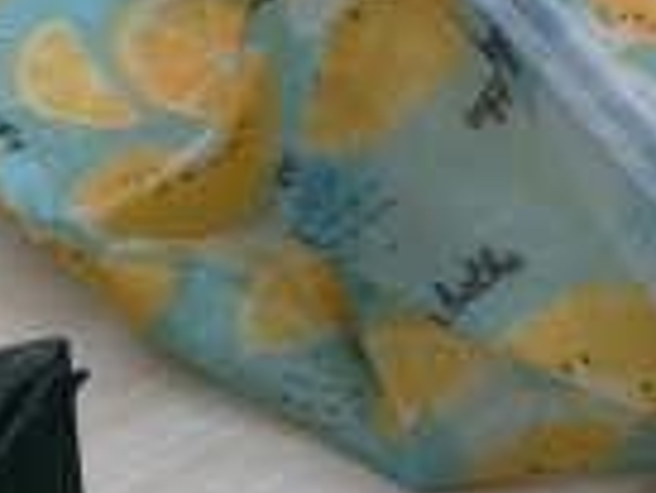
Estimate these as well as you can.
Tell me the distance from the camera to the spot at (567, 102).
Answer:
~13.1 centimeters
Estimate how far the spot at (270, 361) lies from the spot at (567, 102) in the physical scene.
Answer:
~8.3 centimeters
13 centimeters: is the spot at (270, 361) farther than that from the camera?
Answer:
Yes
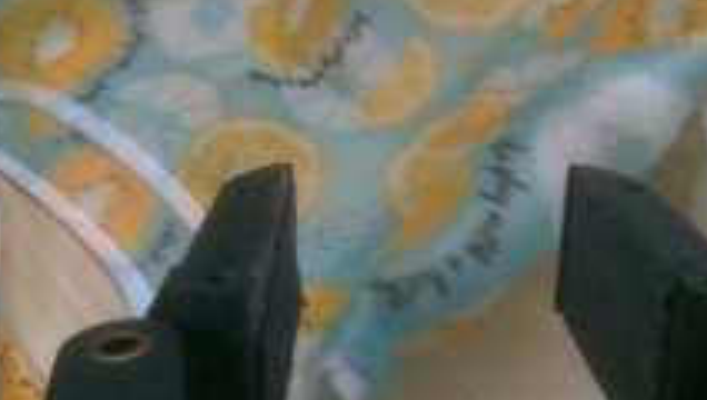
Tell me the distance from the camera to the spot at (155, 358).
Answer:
~6.6 centimeters
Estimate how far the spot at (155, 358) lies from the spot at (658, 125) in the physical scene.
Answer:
~15.5 centimeters
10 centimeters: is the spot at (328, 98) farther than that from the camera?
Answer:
Yes
